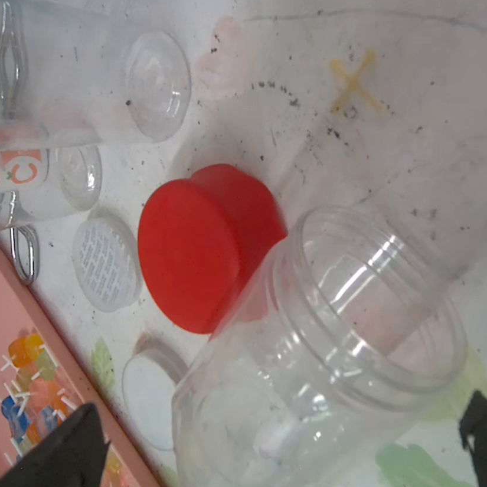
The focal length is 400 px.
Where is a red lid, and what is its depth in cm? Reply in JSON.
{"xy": [211, 225], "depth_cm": 16.0}
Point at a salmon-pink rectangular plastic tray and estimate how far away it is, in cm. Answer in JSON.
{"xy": [21, 379], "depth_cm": 34.0}
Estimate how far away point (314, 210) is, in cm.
16.8
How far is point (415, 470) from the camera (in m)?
0.158
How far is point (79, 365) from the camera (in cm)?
30.0
